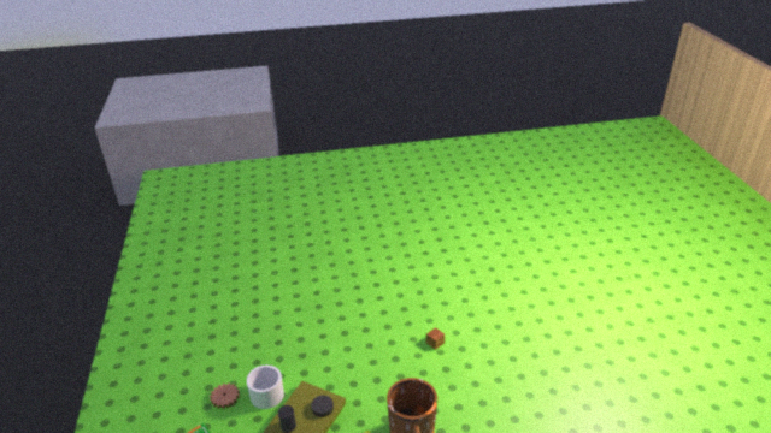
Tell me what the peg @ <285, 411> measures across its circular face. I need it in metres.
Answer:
0.03 meters
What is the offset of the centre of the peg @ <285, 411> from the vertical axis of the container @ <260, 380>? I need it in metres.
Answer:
0.09 meters
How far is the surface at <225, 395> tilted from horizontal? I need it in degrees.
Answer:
0°
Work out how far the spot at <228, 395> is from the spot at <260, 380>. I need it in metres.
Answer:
0.06 meters
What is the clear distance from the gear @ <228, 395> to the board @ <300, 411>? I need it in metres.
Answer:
0.09 meters
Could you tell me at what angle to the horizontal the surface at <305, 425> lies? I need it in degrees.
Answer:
0°
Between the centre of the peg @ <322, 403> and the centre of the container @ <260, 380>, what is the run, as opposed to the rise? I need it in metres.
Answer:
0.12 meters
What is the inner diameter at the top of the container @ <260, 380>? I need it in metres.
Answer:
0.05 meters
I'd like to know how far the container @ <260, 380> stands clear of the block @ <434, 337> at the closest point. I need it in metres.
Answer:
0.29 meters
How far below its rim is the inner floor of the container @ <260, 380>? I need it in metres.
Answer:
0.04 meters
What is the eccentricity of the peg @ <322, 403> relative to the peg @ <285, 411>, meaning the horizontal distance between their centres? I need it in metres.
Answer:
0.07 meters
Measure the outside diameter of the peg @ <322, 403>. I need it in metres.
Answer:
0.04 meters
